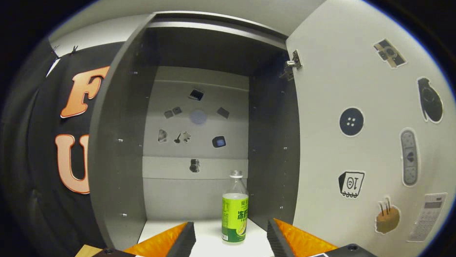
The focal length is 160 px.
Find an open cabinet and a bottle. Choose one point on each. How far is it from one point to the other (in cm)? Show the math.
Open cabinet: at (123, 135), depth ≈ 26.9 cm
Bottle: at (234, 209), depth ≈ 32.8 cm
Gap in the image plane ≈ 29.7 cm
Depth gap = 32.8 - 26.9 = 5.9 cm
Straight-line distance = √(gap in the image plane² + depth gap²) = √(29.7² + 5.9²) = 30.3 cm
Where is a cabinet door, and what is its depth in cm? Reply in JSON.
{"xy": [356, 135], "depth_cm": 17.5}
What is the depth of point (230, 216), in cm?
33.0
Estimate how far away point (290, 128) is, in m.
0.34
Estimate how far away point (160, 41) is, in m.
0.30
